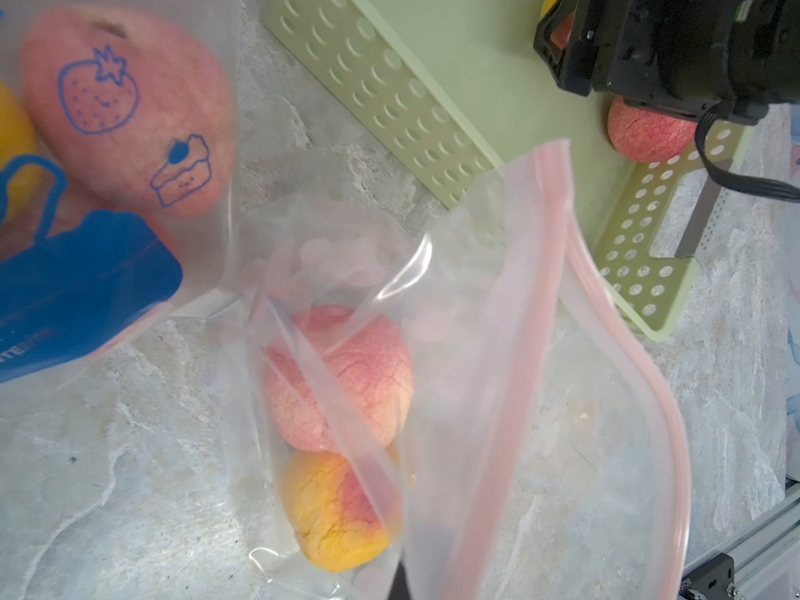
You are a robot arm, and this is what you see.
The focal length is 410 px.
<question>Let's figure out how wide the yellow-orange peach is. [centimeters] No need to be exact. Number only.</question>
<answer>3</answer>
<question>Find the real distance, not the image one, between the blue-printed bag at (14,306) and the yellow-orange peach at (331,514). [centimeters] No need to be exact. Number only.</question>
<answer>13</answer>
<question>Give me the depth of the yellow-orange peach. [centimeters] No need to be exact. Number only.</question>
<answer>17</answer>
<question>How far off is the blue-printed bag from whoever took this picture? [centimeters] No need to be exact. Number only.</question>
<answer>12</answer>
